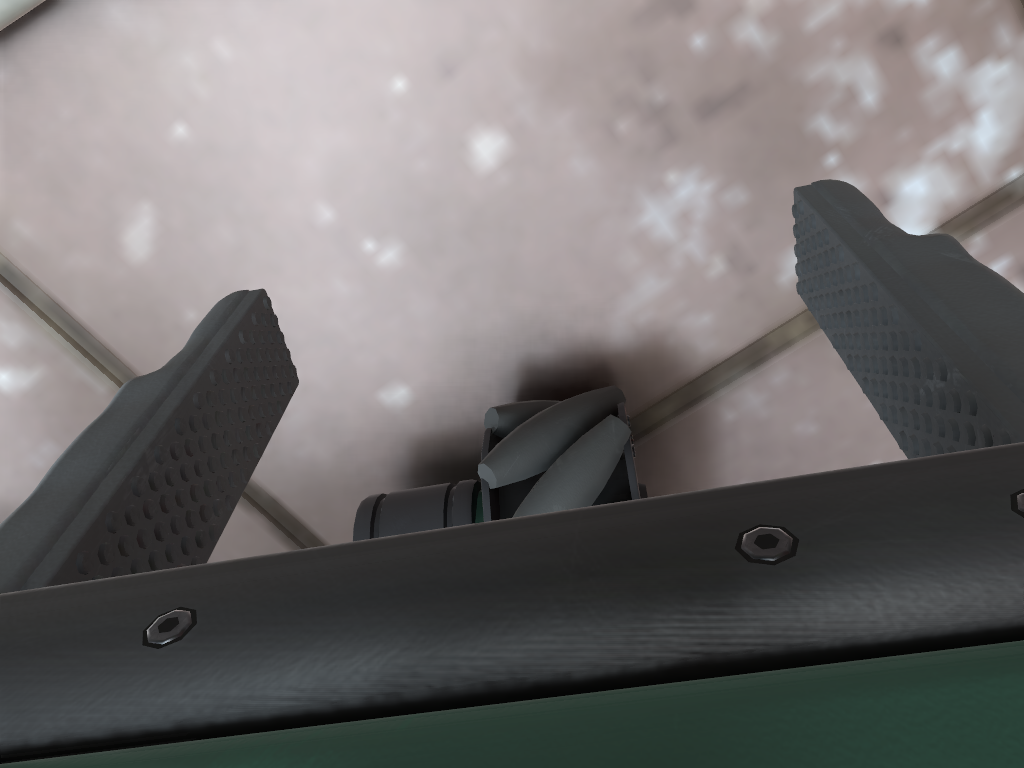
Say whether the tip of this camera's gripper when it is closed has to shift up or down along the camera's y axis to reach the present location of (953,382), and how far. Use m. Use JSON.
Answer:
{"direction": "down", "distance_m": 0.020}

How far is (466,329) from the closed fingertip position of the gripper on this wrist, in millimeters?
205

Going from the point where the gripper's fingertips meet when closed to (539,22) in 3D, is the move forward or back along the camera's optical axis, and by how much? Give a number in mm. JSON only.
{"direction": "forward", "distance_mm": 141}

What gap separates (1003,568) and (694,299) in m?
0.324

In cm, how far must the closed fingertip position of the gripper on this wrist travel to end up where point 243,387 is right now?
6.2

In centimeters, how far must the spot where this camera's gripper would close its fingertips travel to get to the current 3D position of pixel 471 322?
20.3

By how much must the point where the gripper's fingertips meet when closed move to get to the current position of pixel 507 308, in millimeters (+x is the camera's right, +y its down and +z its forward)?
(-6, -14, 198)

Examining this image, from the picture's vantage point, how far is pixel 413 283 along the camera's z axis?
37.8 centimetres

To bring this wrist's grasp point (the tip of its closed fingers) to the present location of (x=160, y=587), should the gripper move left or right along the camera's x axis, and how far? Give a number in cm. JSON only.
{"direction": "left", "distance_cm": 3.6}

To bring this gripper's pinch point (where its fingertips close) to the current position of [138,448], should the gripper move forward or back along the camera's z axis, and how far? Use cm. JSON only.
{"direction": "back", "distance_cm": 5.4}

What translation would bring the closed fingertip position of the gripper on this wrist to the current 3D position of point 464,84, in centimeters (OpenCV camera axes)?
(-2.2, -9.7, 15.2)

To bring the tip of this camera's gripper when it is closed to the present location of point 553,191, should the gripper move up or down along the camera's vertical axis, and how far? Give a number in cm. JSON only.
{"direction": "up", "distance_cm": 6.0}

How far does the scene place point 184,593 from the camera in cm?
7.8

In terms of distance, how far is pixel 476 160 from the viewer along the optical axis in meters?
0.351

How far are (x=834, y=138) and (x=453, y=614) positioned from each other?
1.069ft

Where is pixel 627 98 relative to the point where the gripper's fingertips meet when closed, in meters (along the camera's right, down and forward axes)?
(0.041, -0.092, 0.153)

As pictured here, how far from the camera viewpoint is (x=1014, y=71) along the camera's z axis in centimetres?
32.9

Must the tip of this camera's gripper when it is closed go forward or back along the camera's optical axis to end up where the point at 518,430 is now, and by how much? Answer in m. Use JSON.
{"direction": "forward", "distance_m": 0.153}

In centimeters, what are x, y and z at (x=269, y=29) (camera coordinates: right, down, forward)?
(-9.2, -13.5, 32.9)

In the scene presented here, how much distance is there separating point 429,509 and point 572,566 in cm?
29.1
